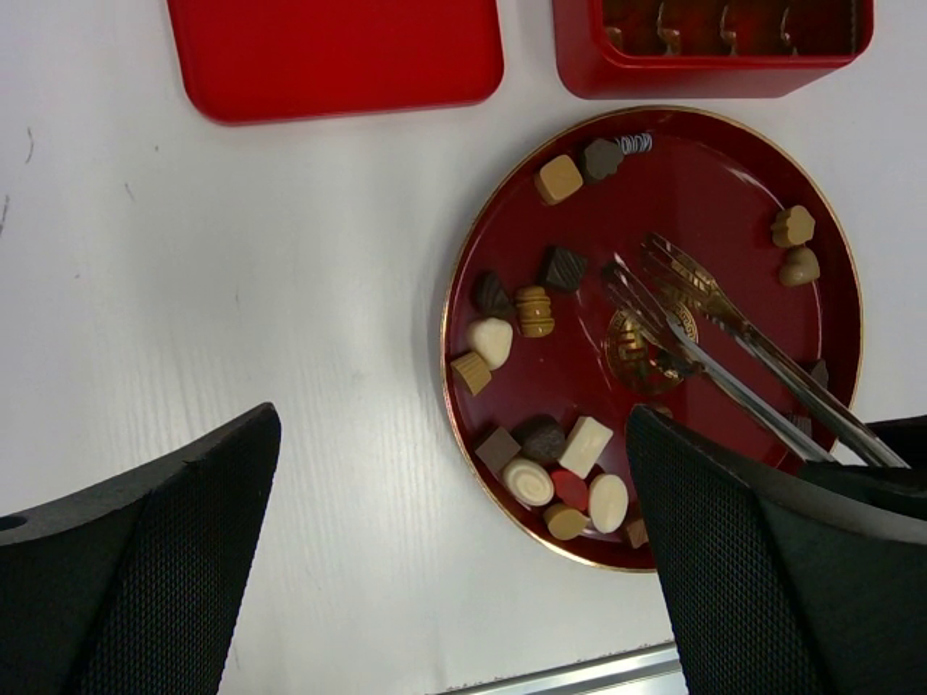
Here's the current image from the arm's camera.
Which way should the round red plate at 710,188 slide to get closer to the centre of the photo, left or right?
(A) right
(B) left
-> (B) left
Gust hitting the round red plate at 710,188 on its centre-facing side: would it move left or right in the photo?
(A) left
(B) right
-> (B) right
